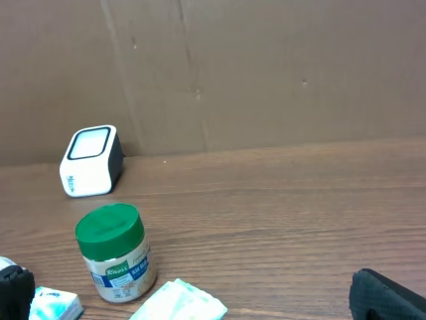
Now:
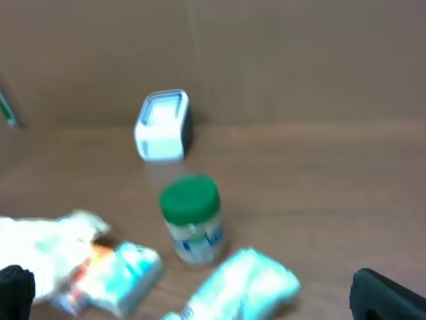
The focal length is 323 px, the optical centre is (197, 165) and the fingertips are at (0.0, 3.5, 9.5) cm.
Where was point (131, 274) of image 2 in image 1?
out of view
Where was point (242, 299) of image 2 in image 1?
out of view
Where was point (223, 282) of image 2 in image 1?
[147, 317]
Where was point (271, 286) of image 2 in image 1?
[198, 316]
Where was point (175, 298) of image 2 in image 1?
out of view
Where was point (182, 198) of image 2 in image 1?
[100, 229]
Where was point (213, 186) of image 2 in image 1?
[136, 214]
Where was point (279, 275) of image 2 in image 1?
[206, 303]
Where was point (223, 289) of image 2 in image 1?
out of view
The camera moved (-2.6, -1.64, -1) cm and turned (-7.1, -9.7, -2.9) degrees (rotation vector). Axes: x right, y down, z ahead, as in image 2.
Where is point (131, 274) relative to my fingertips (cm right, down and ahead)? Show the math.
In image 1: out of view, so can't triangulate
Depth by eye ≈ 34.0 cm
Right of the camera = (x − centre x) × depth ÷ focal length = (131 − 197) × 34.0 ÷ 323 = -6.9 cm
Down from the camera = (y − centre y) × depth ÷ focal length = (274 − 165) × 34.0 ÷ 323 = 11.5 cm
Offset = (right, down, depth) − fingertips = (-6.9, 11.5, 34.0) − (0.0, 3.5, 9.5) = (-6.9, 8.0, 24.5) cm
Would the fingertips close on that exact spot? no
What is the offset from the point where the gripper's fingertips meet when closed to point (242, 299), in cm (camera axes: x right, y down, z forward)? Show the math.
In image 1: out of view, so can't triangulate
Depth by eye ≈ 28.7 cm
Right of the camera = (x − centre x) × depth ÷ focal length = (242 − 197) × 28.7 ÷ 323 = 4.0 cm
Down from the camera = (y − centre y) × depth ÷ focal length = (299 − 165) × 28.7 ÷ 323 = 11.9 cm
Offset = (right, down, depth) − fingertips = (4.0, 11.9, 28.7) − (0.0, 3.5, 9.5) = (4.0, 8.4, 19.2) cm
Would the fingertips close on that exact spot? no
